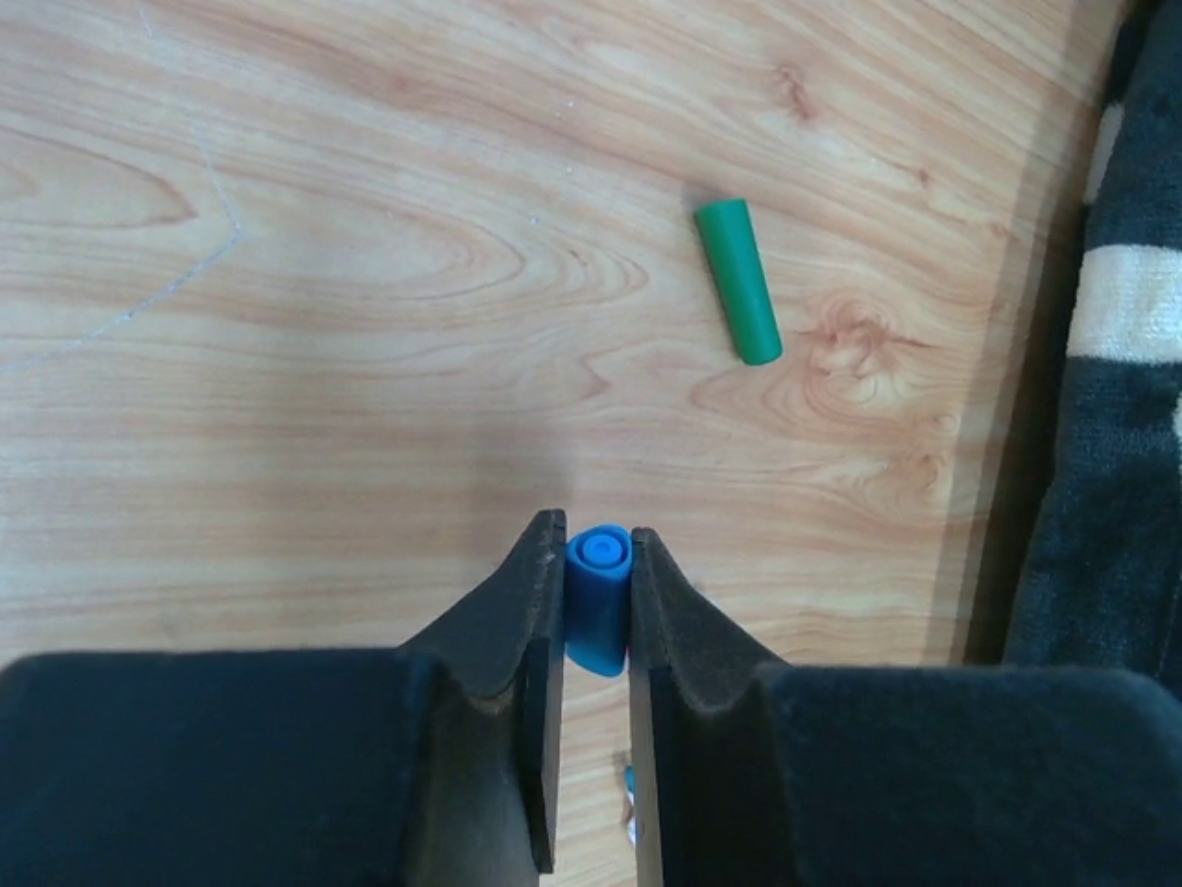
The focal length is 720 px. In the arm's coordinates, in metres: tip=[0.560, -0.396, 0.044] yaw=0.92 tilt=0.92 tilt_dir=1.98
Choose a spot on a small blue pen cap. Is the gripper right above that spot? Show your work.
Small blue pen cap: at (597, 577)
Going straight down, the gripper lands at: (548, 521)
Error right in the image ~ -0.013 m (measured in the arm's xy plane; from this camera angle, the point appears right of the landing spot)
Error up in the image ~ -0.001 m
Image right, in the arm's axes = (cos(yaw), sin(yaw)) = (cos(0.92), sin(0.92)) = (0.606, 0.796)
Image up, in the arm's axes = (-sin(yaw), cos(yaw)) = (-0.796, 0.606)
Move = error right * image right + error up * image up = -0.013 * (0.606, 0.796) + (-0.001) * (-0.796, 0.606) = (-0.007, -0.011) m
Target = tip + move = (0.560, -0.396) + (-0.007, -0.011) = (0.553, -0.407) m
Length of the move = sqrt((-0.007)**2 + (-0.011)**2) = 0.013 m
Lined up (within 0.02 m)? 0.013 < 0.02, so yes
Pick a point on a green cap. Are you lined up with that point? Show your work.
Green cap: at (724, 222)
Going straight down, the gripper lands at: (548, 521)
Error right in the image ~ 0.039 m
Error up in the image ~ 0.070 m
Image right, in the arm's axes = (cos(yaw), sin(yaw)) = (cos(0.92), sin(0.92)) = (0.606, 0.796)
Image up, in the arm's axes = (-sin(yaw), cos(yaw)) = (-0.796, 0.606)
Move = error right * image right + error up * image up = 0.039 * (0.606, 0.796) + 0.070 * (-0.796, 0.606) = (-0.032, 0.073) m
Target = tip + move = (0.560, -0.396) + (-0.032, 0.073) = (0.528, -0.323) m
Length of the move = sqrt((-0.032)**2 + 0.073**2) = 0.080 m
Lined up (within 0.02 m)? 0.080 >= 0.02, so no
